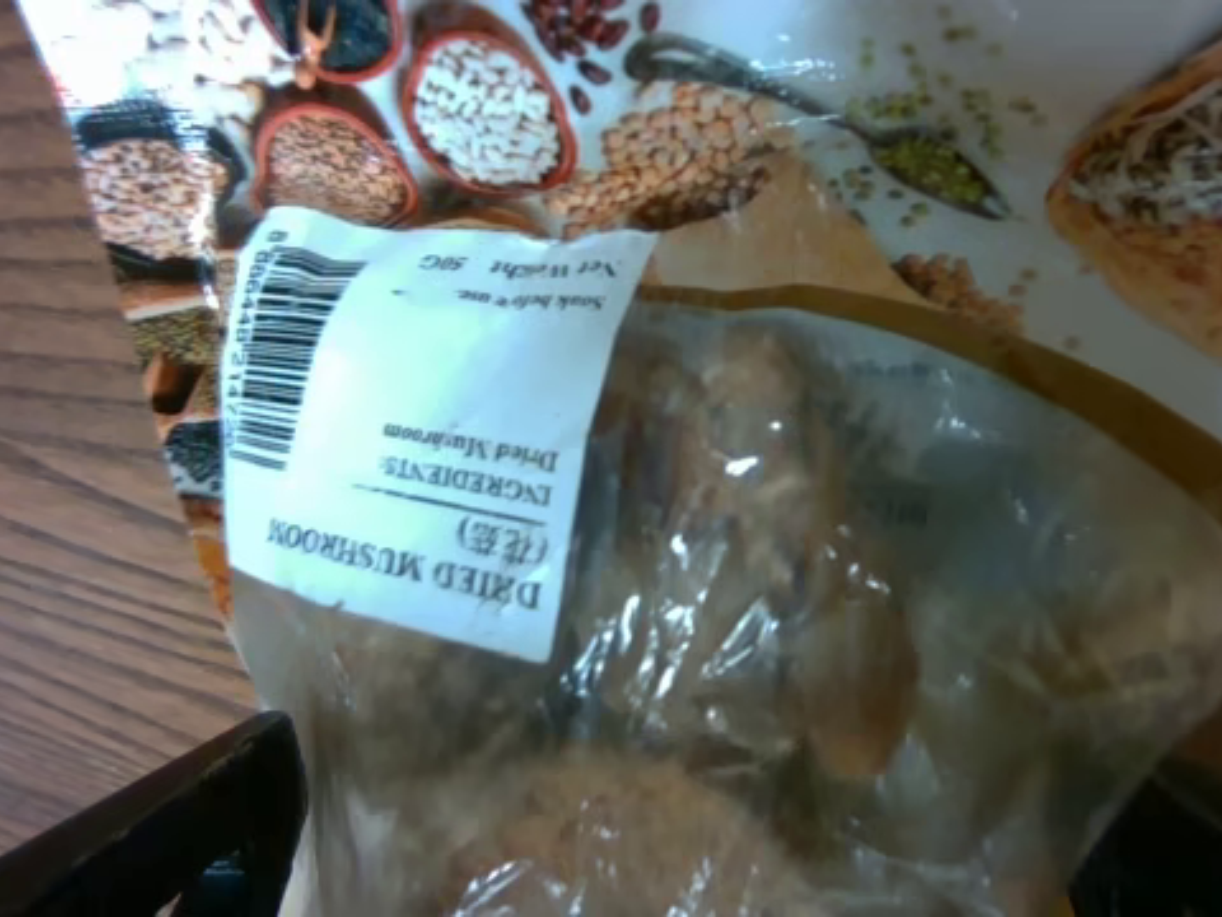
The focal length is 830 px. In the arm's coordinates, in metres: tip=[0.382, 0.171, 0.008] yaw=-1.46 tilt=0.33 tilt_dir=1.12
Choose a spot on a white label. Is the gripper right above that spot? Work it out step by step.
White label: at (436, 365)
Spot straight below the gripper: (696, 711)
Error right in the picture ≈ -0.020 m
Error up in the picture ≈ 0.046 m
Picture right, in the arm's axes = (cos(yaw), sin(yaw)) = (cos(-1.46), sin(-1.46)) = (0.111, -0.994)
Picture up, in the arm's axes = (-sin(yaw), cos(yaw)) = (0.994, 0.111)
Move = error right × picture right + error up × picture up = -0.020 × (0.111, -0.994) + 0.046 × (0.994, 0.111) = (0.044, 0.025) m
New position = tip + move = (0.382, 0.171) + (0.044, 0.025) = (0.426, 0.196) m
Distance to move = √(0.044² + 0.025²) = 0.051 m
Lined up (within 0.02 m)? 0.051 ≥ 0.02, so no
